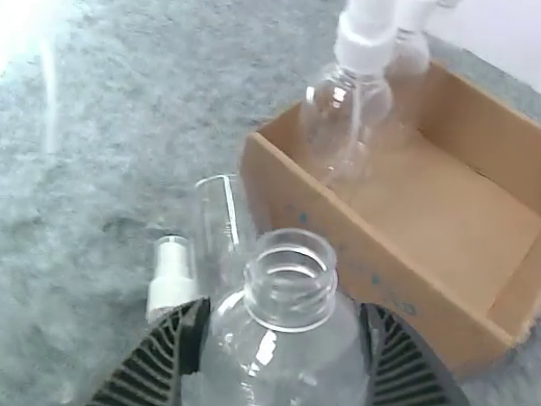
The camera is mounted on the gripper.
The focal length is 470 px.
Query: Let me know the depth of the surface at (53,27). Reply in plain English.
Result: About 35.9 cm.
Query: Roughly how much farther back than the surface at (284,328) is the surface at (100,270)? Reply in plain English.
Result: Looks like 13.8 cm.
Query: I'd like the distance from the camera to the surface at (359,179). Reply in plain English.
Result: The camera is 31.6 cm from the surface at (359,179).
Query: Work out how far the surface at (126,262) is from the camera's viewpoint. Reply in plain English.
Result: About 25.5 cm from the camera.
